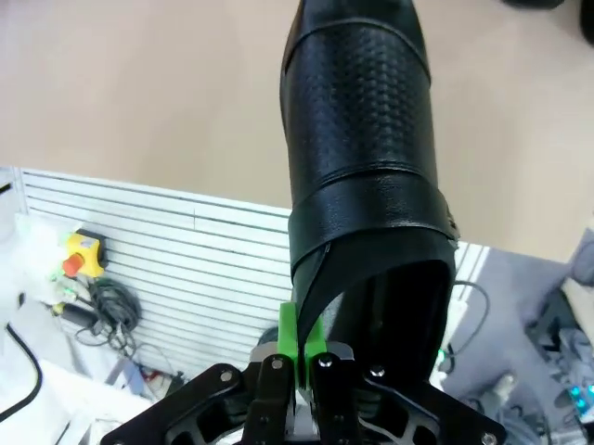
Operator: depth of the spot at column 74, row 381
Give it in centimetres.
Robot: Approx. 80.0cm
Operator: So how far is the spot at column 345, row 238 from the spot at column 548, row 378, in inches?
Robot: Approx. 102.5in
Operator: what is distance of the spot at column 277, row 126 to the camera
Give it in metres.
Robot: Approx. 0.360m
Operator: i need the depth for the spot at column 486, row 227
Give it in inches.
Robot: Approx. 15.0in
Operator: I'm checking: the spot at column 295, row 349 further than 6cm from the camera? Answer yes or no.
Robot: Yes
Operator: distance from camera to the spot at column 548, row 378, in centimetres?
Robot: Approx. 173.3cm
